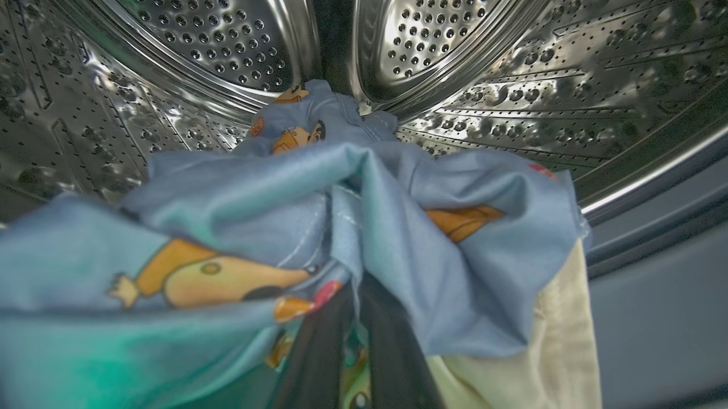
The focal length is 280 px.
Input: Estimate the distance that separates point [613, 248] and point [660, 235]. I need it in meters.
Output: approximately 0.017 m
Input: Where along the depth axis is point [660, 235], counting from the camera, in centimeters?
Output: approximately 10.8 cm
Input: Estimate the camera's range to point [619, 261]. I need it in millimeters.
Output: approximately 113 mm
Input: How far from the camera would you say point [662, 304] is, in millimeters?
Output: approximately 100 mm
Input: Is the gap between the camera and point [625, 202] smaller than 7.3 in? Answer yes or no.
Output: yes
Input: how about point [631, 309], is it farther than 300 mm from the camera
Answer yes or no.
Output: no
